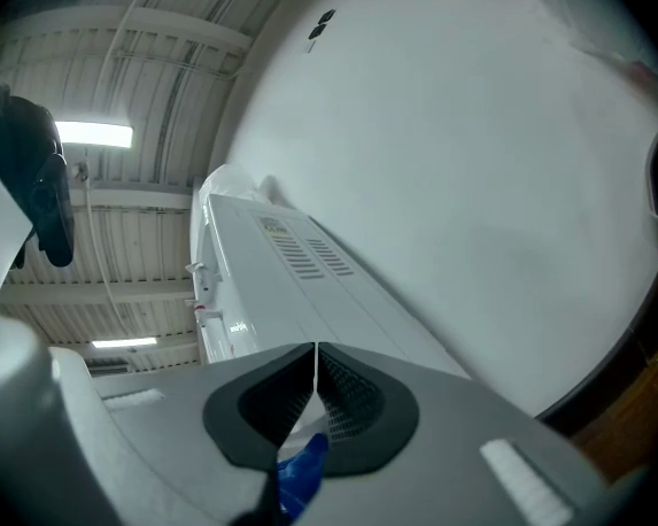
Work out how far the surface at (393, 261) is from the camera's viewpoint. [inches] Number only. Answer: 13.1
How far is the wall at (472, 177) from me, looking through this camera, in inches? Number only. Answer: 9.1
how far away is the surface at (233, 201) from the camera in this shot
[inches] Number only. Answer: 13.1
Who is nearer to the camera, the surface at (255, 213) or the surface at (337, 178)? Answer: surface at (255, 213)
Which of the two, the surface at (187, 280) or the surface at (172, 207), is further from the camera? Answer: surface at (187, 280)
